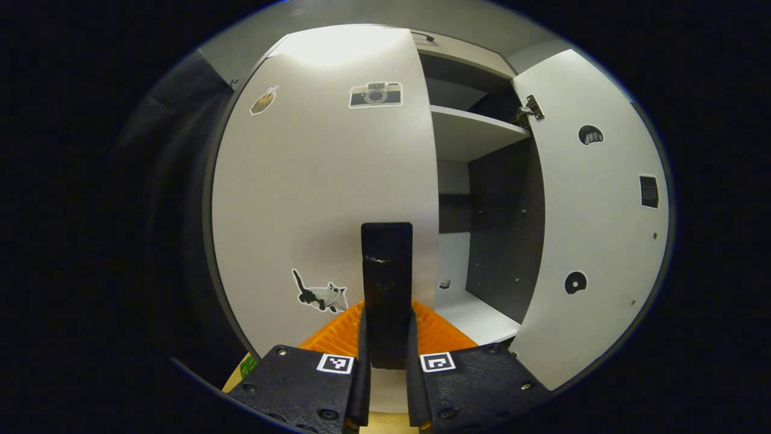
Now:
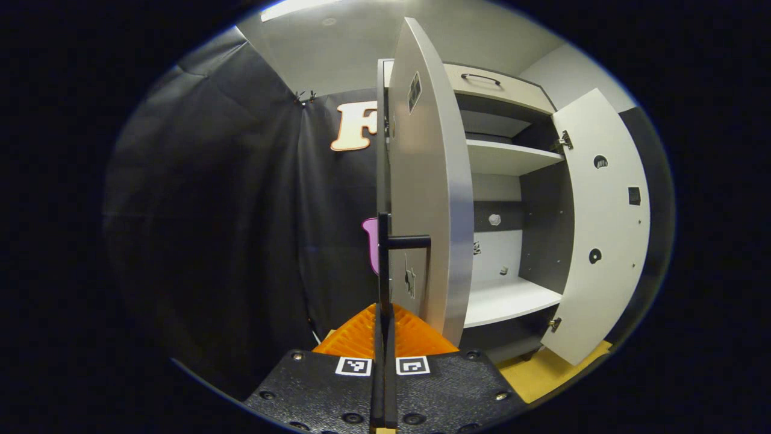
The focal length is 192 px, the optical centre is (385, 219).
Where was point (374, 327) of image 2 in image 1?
on the gripper
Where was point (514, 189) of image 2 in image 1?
[461, 179]
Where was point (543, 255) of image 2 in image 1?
[496, 268]
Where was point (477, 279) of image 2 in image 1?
hidden
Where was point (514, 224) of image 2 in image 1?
[460, 225]
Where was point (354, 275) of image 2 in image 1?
hidden
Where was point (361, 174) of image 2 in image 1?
hidden
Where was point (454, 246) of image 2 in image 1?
moved
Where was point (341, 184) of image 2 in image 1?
hidden
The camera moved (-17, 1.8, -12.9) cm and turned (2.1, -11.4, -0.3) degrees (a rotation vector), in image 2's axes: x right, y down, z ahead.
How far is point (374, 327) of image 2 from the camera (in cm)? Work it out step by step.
In image 1: it moves with the camera, so can't triangulate
Estimated depth ≈ 10.2 cm
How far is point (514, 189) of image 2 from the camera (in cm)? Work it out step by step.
In image 1: (461, 179)
Lens distortion: too large to triangulate
Estimated depth ≈ 58.6 cm
